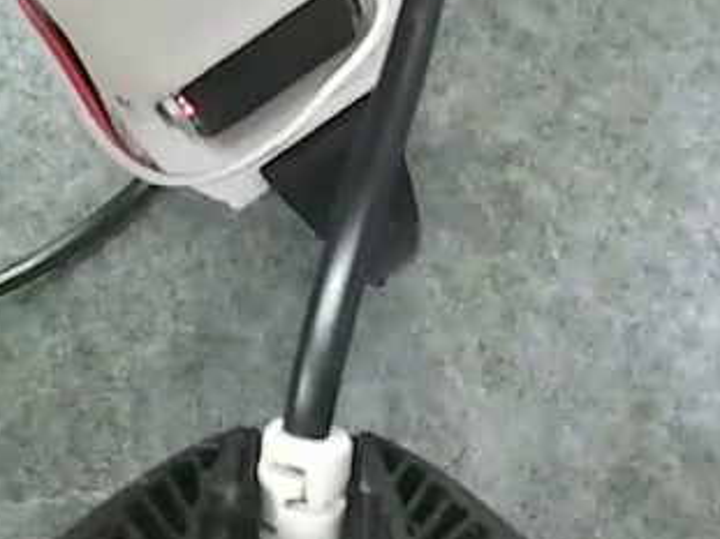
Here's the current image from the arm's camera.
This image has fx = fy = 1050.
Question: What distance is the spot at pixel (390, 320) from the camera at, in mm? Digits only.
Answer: 252

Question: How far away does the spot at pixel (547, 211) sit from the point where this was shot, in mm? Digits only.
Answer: 263

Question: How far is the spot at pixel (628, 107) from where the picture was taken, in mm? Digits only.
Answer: 273

